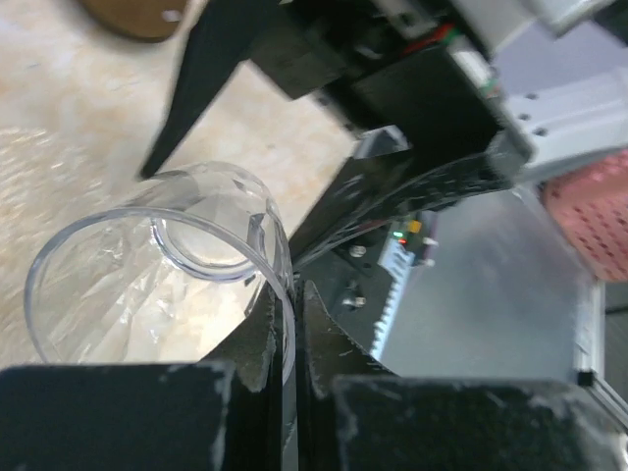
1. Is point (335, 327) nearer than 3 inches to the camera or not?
No
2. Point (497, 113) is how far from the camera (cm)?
About 15.3 centimeters.
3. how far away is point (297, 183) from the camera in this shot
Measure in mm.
Estimated at 449 millimeters.
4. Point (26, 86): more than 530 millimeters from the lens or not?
No
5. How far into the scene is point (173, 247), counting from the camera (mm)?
Somewhere near 211 millimeters.
